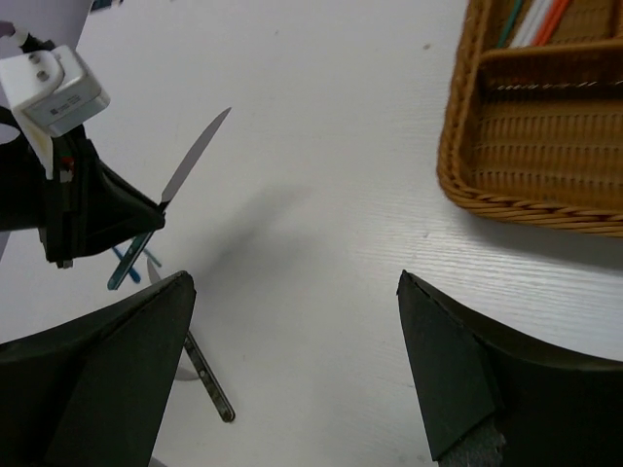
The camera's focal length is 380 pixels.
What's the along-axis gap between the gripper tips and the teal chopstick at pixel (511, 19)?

28.6cm

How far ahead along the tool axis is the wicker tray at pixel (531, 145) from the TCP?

17.5cm

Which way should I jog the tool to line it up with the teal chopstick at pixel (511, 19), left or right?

Right

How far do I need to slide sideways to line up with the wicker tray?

Right by 18.5cm

